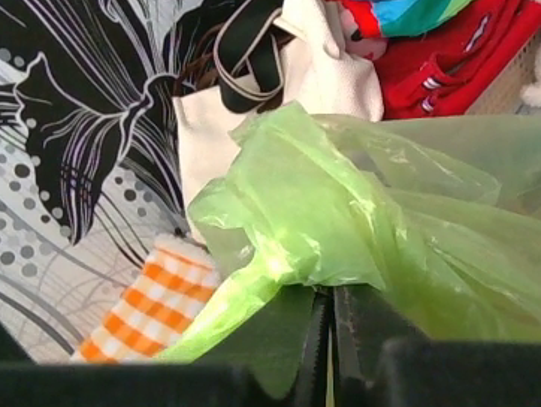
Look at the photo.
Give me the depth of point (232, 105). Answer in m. approximately 0.676 metres
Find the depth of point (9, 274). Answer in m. approximately 0.665 metres
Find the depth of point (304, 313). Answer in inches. approximately 3.9 inches
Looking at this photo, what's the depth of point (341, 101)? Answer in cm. approximately 56.1 centimetres
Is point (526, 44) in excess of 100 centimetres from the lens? nope
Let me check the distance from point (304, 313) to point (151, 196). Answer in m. approximately 0.685 metres
